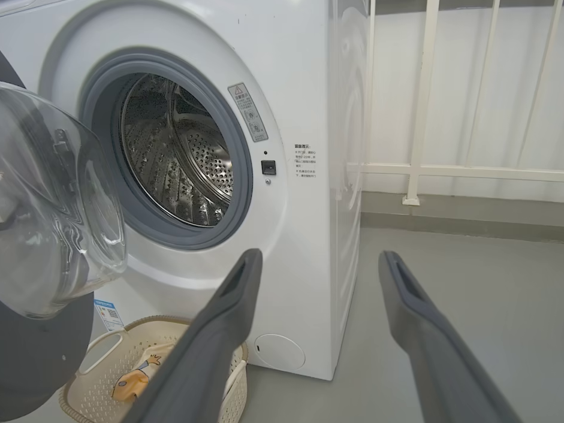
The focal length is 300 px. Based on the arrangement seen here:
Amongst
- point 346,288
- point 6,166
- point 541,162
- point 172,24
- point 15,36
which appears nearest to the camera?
point 6,166

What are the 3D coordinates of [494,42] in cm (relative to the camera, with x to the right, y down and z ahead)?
(73.5, -58.7, 94.8)

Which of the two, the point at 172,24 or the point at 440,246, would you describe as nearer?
the point at 172,24

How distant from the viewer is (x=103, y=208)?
0.412 metres

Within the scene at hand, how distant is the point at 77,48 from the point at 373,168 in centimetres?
96.5

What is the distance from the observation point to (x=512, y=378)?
1.813 feet

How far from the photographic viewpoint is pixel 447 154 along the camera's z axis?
1.150 metres

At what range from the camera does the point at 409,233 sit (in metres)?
1.133

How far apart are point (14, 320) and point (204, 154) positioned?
558 mm

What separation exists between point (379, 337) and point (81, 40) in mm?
791

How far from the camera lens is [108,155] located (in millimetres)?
553

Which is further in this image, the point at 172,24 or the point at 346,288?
the point at 346,288

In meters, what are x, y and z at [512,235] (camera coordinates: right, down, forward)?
(0.844, 0.088, 1.014)

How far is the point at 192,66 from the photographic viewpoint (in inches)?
16.27

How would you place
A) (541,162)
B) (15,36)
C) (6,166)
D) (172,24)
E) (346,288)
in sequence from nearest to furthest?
(6,166), (172,24), (15,36), (346,288), (541,162)

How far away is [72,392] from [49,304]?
29.3cm

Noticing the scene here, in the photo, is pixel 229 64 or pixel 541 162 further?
pixel 541 162

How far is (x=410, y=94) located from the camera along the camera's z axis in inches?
42.82

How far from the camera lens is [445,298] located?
2.570 feet

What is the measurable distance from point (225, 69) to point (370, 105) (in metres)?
0.886

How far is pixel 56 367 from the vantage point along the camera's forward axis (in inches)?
12.82

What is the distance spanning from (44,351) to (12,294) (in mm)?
74

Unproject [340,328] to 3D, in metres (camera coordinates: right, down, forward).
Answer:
(0.122, 0.244, 0.618)
